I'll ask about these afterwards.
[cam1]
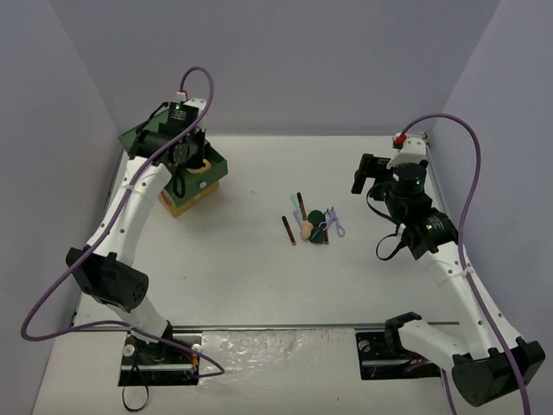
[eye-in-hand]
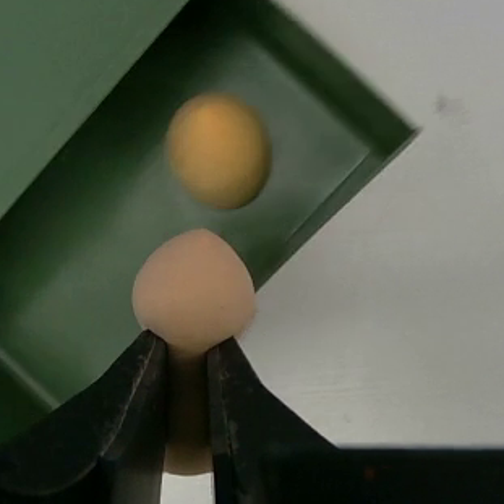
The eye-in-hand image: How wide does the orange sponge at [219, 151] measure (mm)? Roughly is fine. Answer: Approximately 38 millimeters.
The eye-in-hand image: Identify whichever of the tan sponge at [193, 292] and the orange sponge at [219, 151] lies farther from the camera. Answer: The orange sponge, I'd say.
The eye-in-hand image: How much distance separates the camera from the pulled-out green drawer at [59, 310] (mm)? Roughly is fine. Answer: Close to 274 millimeters.
